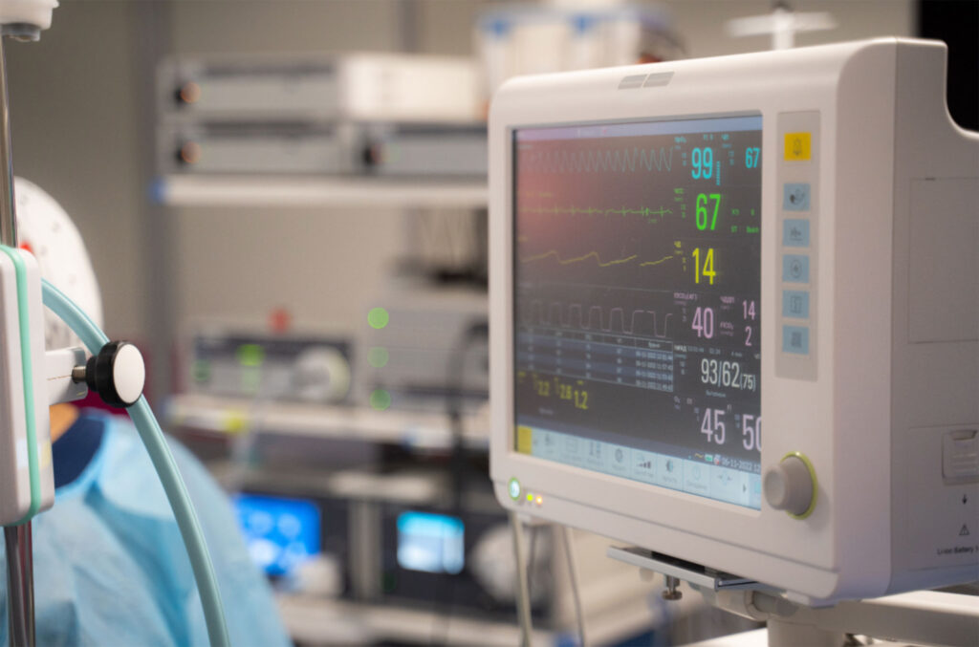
1. Checking: how far is the background medical equipment at (322, 88) from the monitor screen at (642, 300)? [cm] Leave out the unit.
112.4
2. Please report the distance between the lens and the spot at (938, 262). [cm] Leave out the unit.
91.0
3. The device front panel at (663, 312) to the spot at (716, 286), how far? [cm] Leave out the unit.
3.9
4. How far is the spot at (541, 489) to the spot at (938, 262)? [cm] Leave out the unit.
27.2
5. Tell me how far into the scene the device front panel at (663, 312) sits, measured from the camera. [cm] Leave out the unit.
97.2
6. how far away is the background medical equipment at (322, 88) from the camera in this shot
[cm] Leave out the unit.
203.7
7. please estimate depth for the monitor screen at (642, 300)
[cm] Leave out the unit.
98.2
8. Compare the spot at (431, 335) with the spot at (716, 286): which one is closer to the camera?
spot at (716, 286)
